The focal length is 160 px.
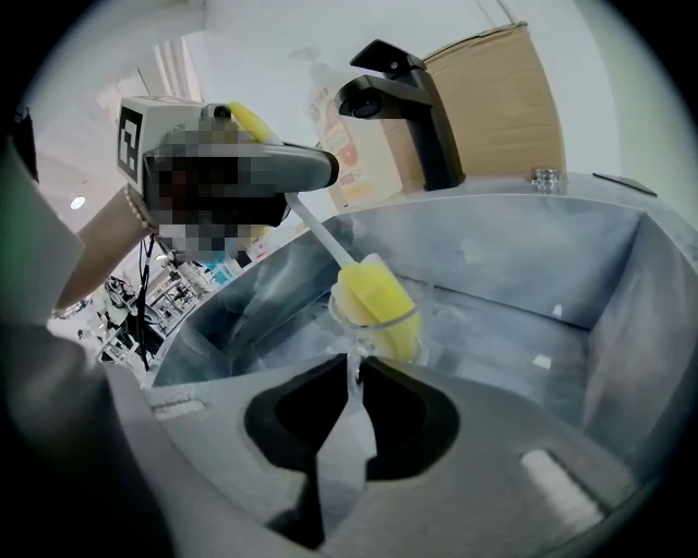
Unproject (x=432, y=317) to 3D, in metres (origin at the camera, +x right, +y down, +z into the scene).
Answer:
(0.103, 0.056, 0.197)

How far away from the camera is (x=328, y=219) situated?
0.325 metres

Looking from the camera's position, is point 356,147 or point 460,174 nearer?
point 460,174

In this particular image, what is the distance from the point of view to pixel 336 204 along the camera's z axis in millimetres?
582

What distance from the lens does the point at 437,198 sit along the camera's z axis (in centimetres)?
15.4

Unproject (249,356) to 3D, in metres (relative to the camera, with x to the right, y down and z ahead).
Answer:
(-0.186, 0.149, 0.251)

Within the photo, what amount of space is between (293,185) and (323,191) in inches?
23.09

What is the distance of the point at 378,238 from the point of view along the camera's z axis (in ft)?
0.885

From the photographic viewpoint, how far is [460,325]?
170 millimetres

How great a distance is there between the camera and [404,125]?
0.223m

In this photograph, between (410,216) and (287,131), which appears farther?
(287,131)

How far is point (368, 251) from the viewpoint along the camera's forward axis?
318 millimetres

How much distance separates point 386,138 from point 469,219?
19.1 centimetres

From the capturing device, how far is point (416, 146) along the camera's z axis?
0.557 feet

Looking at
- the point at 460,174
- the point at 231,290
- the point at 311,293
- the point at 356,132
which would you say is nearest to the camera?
the point at 460,174

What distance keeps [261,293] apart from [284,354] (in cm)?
11.5

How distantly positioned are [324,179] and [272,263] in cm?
22.2

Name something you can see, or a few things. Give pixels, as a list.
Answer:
- cup [381, 339]
- brush [376, 304]
